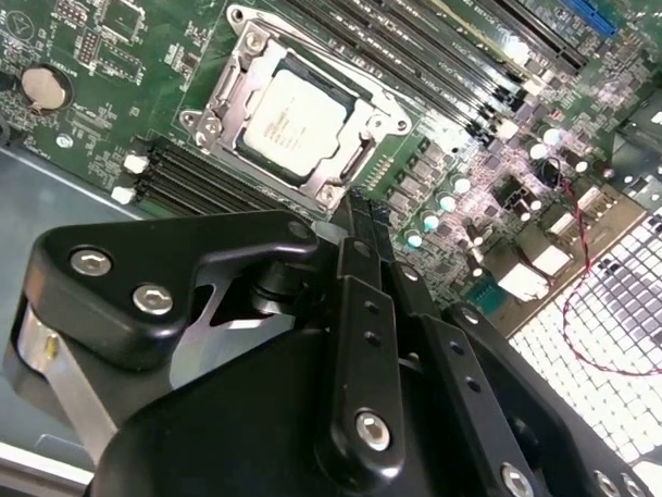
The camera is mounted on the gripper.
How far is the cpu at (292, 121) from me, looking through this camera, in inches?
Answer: 8.4 in
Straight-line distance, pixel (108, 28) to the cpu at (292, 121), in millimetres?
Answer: 96 mm
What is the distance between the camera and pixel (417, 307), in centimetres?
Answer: 10.9 cm
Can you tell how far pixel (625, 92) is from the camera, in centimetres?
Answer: 21.2 cm
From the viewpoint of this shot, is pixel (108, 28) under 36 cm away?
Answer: Yep
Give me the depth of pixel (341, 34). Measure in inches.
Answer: 7.8 in
